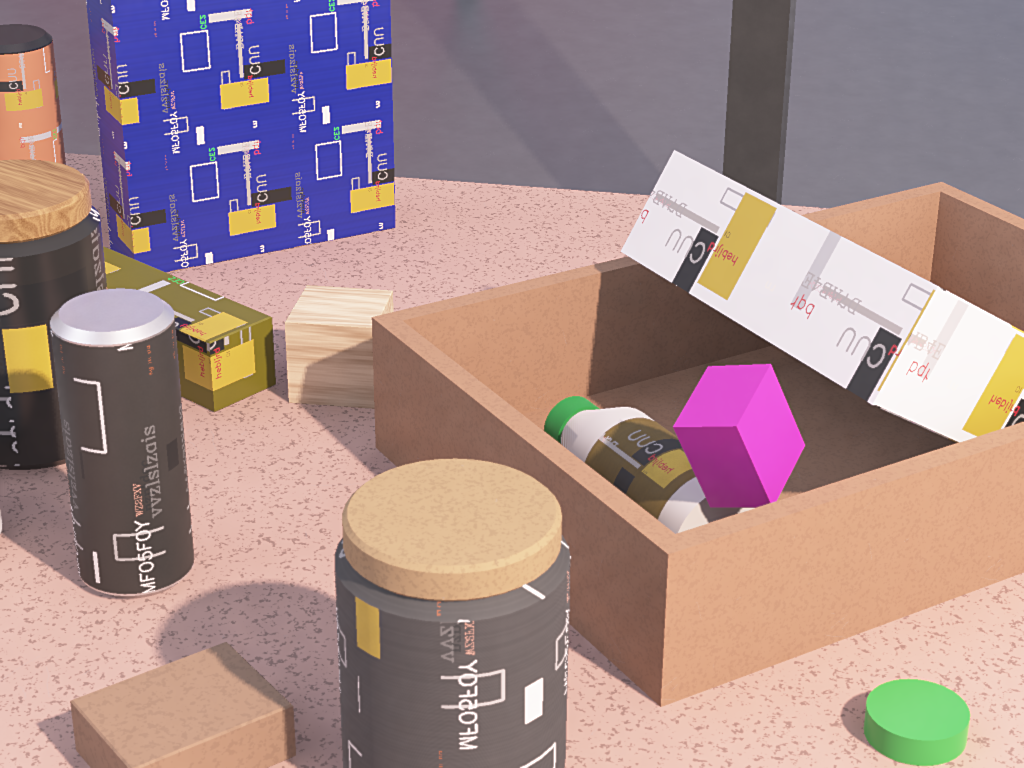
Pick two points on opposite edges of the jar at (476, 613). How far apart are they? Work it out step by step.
True size ≈ 8.6 cm
Edges: (336, 613), (568, 613)
Size in the image = 568 - 336 = 232 px
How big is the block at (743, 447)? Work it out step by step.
True size ≈ 6.6 cm
Edges: (709, 366), (767, 503)
Size in the image = sqrt((767 - 709)^2 + (503 - 366)^2) = 149 px
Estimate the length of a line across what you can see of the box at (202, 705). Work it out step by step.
True size ≈ 8.7 cm
Edges: (70, 705), (291, 705)
Size in the image = 291 - 70 = 221 px
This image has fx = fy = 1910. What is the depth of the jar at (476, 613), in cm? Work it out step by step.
Distance = focal length * true size / size in the image = 1910 * 8.6 / 232 = 70.8 cm
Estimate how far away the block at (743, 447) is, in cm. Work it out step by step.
Distance = focal length * true size / size in the image = 1910 * 6.6 / 149 = 84.6 cm
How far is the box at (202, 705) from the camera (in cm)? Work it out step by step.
Distance = focal length * true size / size in the image = 1910 * 8.7 / 221 = 75.2 cm
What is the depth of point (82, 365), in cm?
81.2
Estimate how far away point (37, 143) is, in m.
1.202
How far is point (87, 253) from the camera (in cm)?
94.3
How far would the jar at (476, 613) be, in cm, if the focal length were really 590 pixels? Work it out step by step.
Distance = focal length * true size / size in the image = 590 * 8.6 / 232 = 21.9 cm
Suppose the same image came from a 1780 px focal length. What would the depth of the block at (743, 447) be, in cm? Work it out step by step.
Distance = focal length * true size / size in the image = 1780 * 6.6 / 149 = 78.8 cm
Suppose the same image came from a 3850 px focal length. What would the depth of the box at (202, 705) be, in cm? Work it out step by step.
Distance = focal length * true size / size in the image = 3850 * 8.7 / 221 = 151.6 cm
